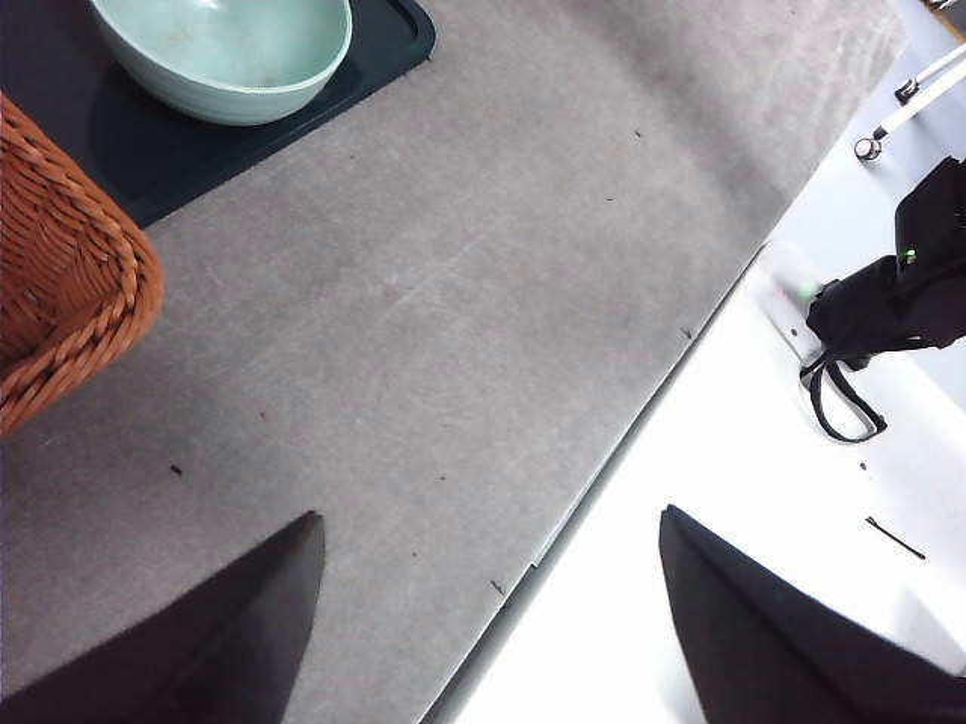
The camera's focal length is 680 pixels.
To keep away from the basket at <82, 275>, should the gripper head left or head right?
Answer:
Right.
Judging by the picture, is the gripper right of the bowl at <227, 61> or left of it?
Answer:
Right.
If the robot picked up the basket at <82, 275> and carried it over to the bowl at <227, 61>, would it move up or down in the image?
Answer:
Up.
